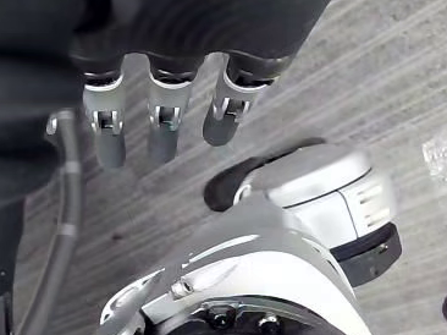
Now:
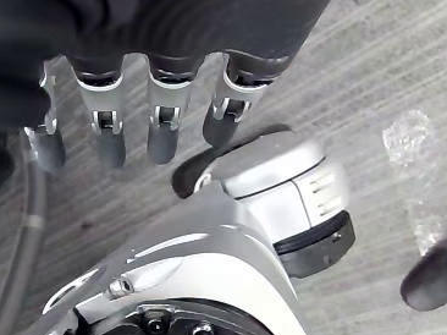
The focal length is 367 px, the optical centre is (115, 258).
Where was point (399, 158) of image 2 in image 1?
[440, 172]
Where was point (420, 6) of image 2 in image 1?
out of view
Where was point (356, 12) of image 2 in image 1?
[394, 28]
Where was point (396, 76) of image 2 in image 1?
[436, 90]
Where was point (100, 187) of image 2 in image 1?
[132, 199]
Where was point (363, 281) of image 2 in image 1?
[402, 298]
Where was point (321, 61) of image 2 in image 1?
[358, 76]
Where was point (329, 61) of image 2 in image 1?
[366, 76]
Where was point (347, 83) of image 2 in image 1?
[385, 97]
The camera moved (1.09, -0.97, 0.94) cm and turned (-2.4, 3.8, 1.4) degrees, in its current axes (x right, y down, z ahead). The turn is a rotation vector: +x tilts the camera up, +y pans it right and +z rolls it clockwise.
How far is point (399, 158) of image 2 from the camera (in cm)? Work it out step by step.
In image 1: (440, 172)
Lens distortion: small
With the camera's turn undone = (440, 172) rotated by (2.4, -3.8, -1.4) degrees = (400, 153)
Parallax in y = 153 - 158 = -5 px, too small to triangulate
Depth by eye ≈ 50.9 cm
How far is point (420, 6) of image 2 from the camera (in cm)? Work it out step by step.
In image 1: out of view, so can't triangulate
Depth by eye ≈ 44.6 cm
